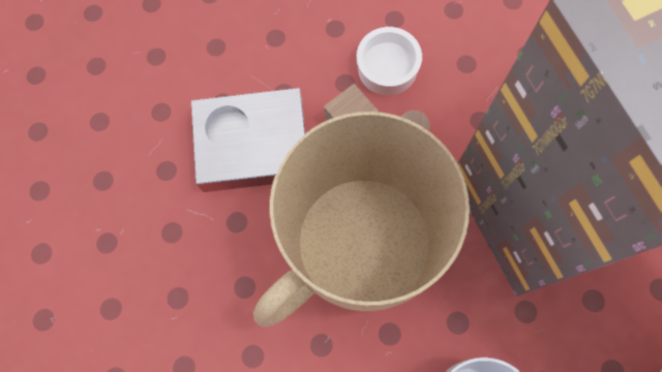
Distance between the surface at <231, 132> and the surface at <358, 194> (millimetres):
93
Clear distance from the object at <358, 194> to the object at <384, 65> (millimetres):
59
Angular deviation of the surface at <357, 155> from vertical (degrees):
3
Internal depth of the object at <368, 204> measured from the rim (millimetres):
102
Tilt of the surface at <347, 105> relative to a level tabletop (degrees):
0
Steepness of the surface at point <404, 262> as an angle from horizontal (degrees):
0
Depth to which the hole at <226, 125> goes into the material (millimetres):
9
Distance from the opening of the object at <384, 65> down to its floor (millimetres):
13
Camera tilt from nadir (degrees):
15
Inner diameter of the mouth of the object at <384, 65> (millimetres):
36
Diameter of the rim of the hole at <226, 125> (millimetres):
29
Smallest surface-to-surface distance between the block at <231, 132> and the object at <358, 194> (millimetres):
11
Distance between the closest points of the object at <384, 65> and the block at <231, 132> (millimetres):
42
